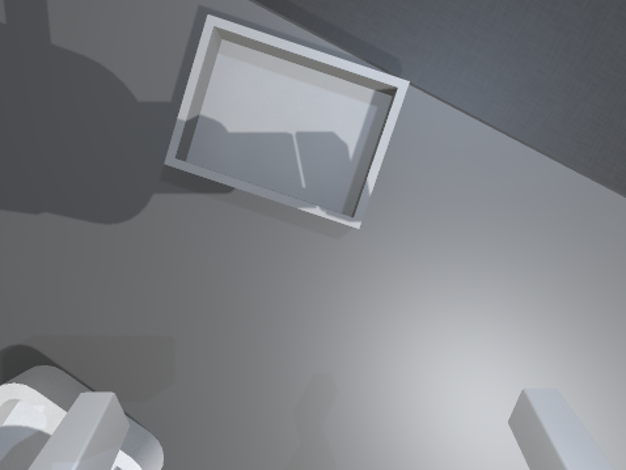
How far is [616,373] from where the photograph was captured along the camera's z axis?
18.7 cm

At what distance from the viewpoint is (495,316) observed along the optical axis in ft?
0.610

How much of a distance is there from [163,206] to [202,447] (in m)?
0.127

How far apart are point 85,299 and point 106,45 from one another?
126 millimetres

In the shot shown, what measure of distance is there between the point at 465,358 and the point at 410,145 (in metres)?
0.110

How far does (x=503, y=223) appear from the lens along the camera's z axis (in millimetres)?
181

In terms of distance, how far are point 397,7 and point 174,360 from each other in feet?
2.715

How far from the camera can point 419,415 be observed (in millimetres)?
192

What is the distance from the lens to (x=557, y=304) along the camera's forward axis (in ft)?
0.605

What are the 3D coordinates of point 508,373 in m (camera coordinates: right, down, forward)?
(0.099, 0.070, 0.188)

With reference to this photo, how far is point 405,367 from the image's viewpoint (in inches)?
7.46

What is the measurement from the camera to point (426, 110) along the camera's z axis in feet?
0.582

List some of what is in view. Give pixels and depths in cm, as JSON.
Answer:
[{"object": "tray", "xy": [284, 121], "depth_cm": 17.7}]

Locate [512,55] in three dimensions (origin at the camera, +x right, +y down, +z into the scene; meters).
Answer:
(0.417, -0.374, 0.773)

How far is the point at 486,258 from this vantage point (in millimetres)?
183
